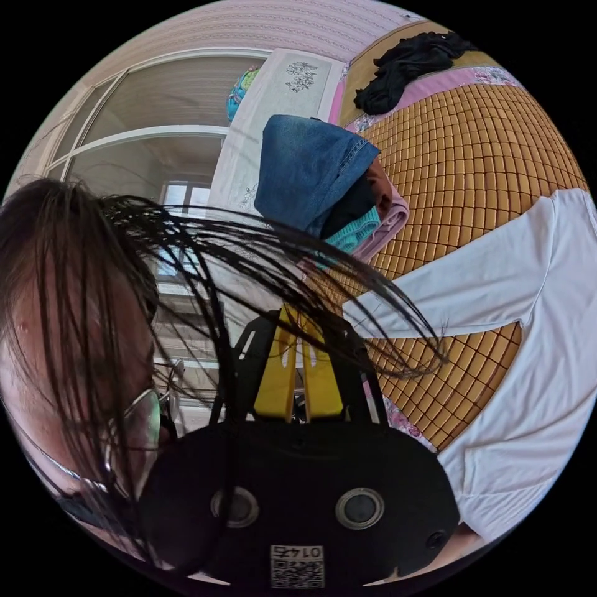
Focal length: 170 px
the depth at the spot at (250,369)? 2.9 inches
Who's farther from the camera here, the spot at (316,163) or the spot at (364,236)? the spot at (364,236)
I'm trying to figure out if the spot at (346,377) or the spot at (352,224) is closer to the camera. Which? the spot at (346,377)
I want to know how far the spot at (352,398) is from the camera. 2.4 inches
